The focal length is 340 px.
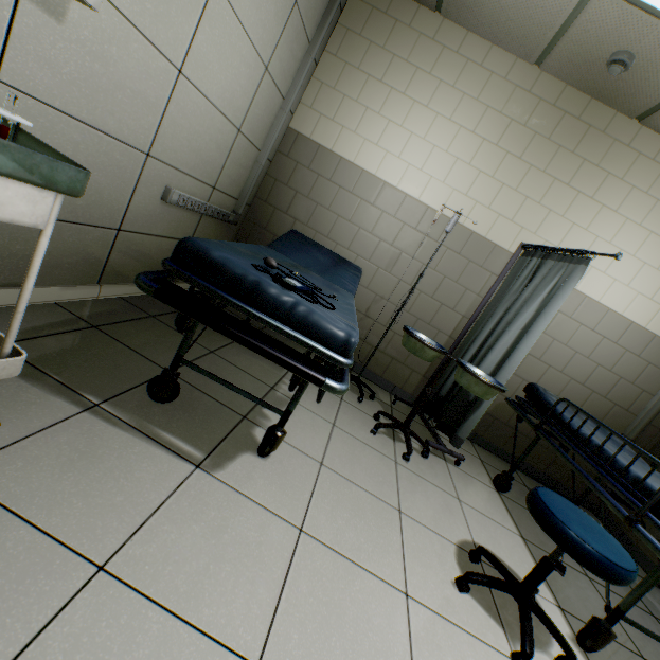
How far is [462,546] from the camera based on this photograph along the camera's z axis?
186cm

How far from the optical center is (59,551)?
2.99 feet

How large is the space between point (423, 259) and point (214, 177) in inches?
81.2

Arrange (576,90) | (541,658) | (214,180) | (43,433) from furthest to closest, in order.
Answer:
(576,90)
(214,180)
(541,658)
(43,433)

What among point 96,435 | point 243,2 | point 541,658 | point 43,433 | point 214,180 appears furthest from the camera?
point 214,180

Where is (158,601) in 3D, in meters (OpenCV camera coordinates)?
(-0.47, 0.74, 0.92)

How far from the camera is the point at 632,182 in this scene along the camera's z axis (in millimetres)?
3066

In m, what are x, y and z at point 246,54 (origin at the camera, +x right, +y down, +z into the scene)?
(-0.57, -1.88, 2.33)

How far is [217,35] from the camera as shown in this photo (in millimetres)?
2028

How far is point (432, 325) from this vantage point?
11.6 feet

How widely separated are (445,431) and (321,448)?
133 centimetres

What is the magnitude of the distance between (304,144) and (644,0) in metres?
2.58

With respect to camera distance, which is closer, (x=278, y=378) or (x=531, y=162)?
(x=278, y=378)

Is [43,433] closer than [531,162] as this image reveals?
Yes

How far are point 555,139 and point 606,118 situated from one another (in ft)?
1.42

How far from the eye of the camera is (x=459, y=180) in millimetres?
3274

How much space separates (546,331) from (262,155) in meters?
3.25

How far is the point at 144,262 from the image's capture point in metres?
2.52

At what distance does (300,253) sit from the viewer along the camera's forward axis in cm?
263

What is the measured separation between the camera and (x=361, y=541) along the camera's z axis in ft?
4.93

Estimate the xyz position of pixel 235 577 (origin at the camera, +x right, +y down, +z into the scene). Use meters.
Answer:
(-0.30, 0.79, 1.08)

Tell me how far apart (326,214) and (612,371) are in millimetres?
3268

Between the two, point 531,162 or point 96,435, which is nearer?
point 96,435
